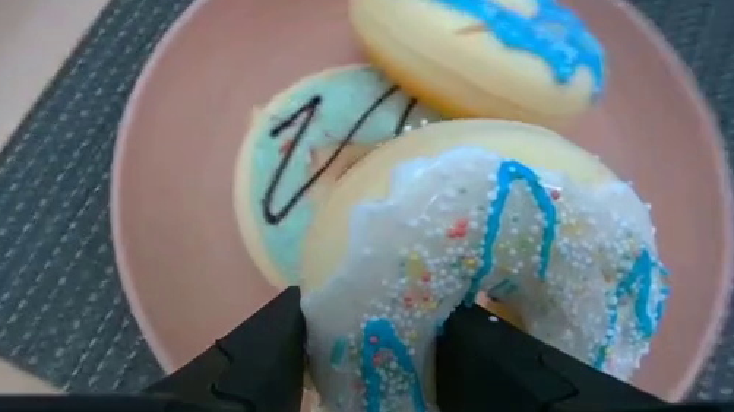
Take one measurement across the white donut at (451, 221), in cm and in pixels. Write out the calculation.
True size ~ 6.8 cm
Edge pixels: (312, 380), (627, 186)
Size in pixels = sqrt((627 - 312)**2 + (380 - 186)**2) = 370 px
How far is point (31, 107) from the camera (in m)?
0.164
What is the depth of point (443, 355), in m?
0.090
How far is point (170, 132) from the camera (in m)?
0.150
